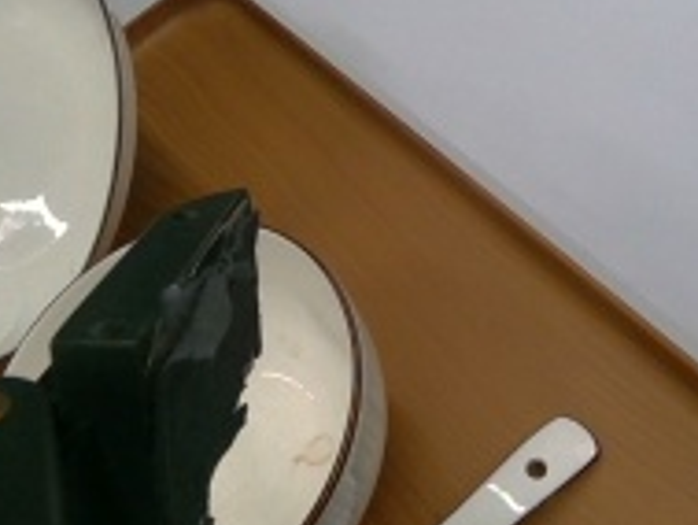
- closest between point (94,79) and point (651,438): point (651,438)
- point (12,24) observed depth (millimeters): 336
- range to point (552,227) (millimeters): 283
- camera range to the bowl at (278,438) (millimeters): 273
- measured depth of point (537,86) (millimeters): 316
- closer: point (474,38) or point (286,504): point (286,504)
